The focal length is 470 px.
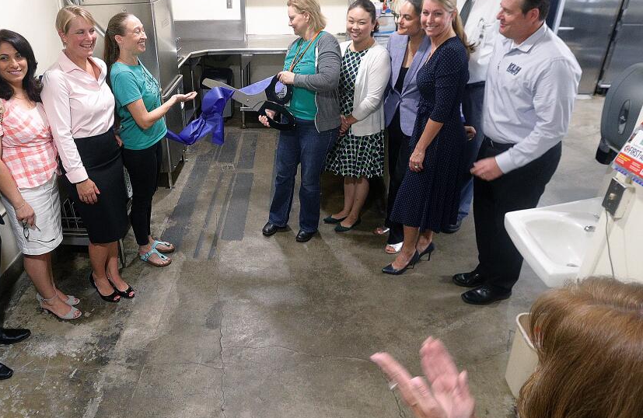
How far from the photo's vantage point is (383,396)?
7.11 feet

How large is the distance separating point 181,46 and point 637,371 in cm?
503

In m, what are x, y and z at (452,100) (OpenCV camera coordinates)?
(0.64, -0.54, 2.36)

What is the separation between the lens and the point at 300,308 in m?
2.66

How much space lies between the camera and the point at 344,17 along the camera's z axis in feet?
17.2

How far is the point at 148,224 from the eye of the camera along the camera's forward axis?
2860 millimetres

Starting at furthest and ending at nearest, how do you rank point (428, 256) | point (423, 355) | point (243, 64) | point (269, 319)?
point (243, 64), point (428, 256), point (269, 319), point (423, 355)

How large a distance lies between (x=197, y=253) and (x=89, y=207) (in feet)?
2.87

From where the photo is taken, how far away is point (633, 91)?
6.16 ft

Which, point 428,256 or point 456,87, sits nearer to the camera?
point 456,87

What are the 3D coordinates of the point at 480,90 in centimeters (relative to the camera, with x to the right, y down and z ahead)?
(99, -74, 300)

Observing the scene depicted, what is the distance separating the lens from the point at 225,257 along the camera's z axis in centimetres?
303

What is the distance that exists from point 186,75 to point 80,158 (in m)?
2.85

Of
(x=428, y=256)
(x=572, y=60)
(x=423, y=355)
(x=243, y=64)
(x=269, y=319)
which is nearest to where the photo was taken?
(x=423, y=355)

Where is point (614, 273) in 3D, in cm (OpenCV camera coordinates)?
(102, 22, 173)

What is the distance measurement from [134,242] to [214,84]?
119 centimetres

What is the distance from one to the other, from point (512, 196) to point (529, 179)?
12cm

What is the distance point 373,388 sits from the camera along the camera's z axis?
2.20m

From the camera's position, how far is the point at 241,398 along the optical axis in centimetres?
210

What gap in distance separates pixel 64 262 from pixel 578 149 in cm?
459

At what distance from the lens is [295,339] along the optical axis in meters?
2.45

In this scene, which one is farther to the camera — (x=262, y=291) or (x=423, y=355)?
(x=262, y=291)

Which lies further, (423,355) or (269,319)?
(269,319)
